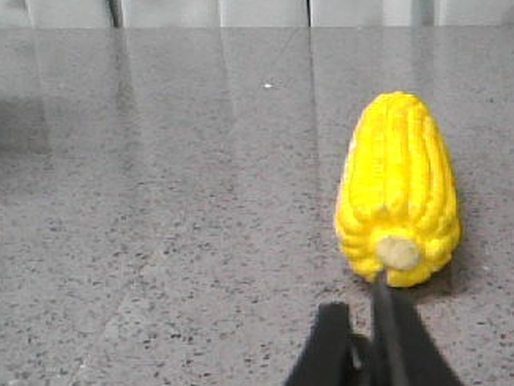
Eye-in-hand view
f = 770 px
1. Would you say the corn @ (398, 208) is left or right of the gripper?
right
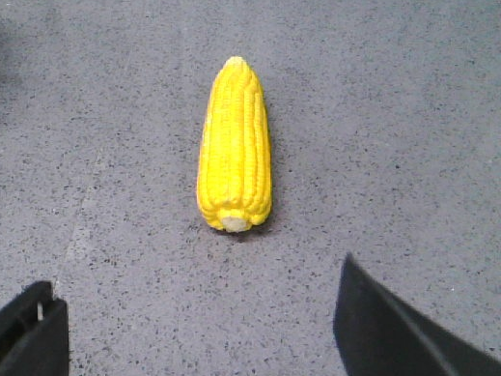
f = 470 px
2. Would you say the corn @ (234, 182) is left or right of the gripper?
right
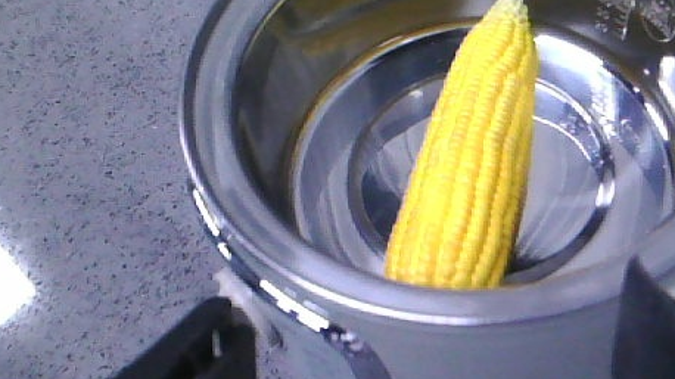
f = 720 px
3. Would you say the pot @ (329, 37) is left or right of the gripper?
left
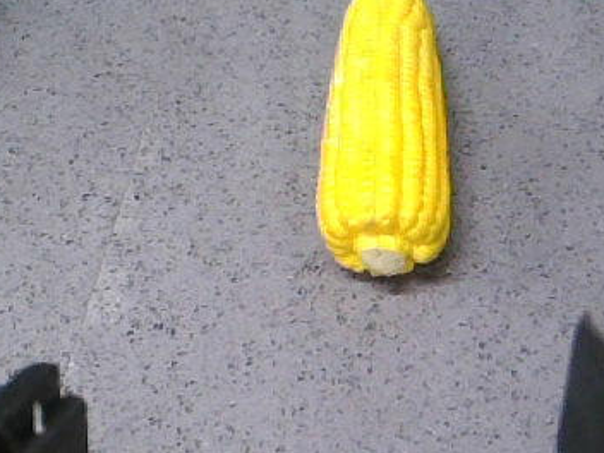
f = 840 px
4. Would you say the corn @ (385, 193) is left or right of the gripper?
right
